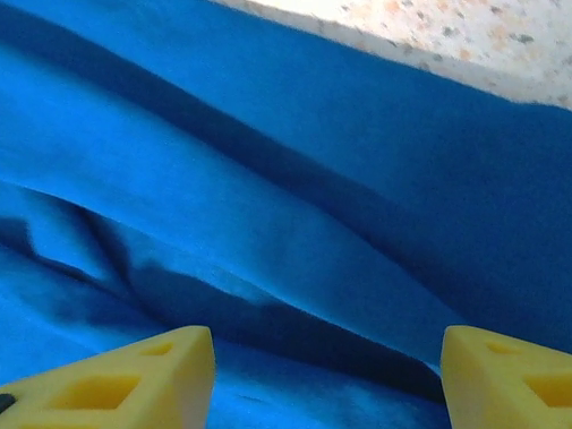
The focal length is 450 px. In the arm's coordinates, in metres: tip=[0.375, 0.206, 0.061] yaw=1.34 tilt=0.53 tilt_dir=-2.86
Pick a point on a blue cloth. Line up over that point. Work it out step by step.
Blue cloth: at (178, 159)
Spot straight below the gripper: (359, 304)
Gap right in the image ≈ -0.056 m
Gap up in the image ≈ 0.042 m
Image right, in the arm's axes = (cos(yaw), sin(yaw)) = (cos(1.34), sin(1.34)) = (0.229, 0.973)
Image up, in the arm's axes = (-sin(yaw), cos(yaw)) = (-0.973, 0.229)
Move = gap right · image right + gap up · image up = -0.056 · (0.229, 0.973) + 0.042 · (-0.973, 0.229) = (-0.054, -0.045) m
New position = tip + move = (0.375, 0.206) + (-0.054, -0.045) = (0.321, 0.161) m
Distance to move = √((-0.054)² + (-0.045)²) = 0.070 m
Lined up before the move (within 0.02 m)? 0.070 ≥ 0.02, so no
